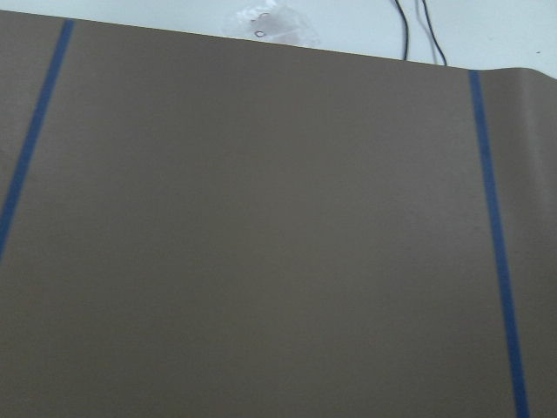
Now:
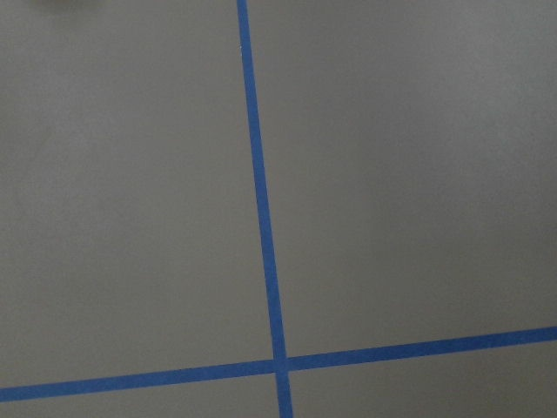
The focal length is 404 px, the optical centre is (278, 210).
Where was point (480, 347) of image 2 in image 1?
out of view
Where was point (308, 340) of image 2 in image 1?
out of view
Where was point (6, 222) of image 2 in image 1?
out of view
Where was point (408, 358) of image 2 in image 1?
out of view
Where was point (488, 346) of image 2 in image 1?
out of view
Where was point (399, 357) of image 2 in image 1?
out of view
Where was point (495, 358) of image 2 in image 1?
out of view
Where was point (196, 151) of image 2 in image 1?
out of view
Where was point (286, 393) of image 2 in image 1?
out of view
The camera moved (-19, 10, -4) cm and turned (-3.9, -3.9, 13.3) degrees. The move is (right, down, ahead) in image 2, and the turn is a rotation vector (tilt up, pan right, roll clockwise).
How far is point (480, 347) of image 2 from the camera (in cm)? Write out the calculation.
In image 1: out of view, so can't triangulate
Depth by eye ≈ 30.7 cm
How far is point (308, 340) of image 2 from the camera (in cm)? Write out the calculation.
In image 1: out of view, so can't triangulate
Depth by eye ≈ 31.3 cm
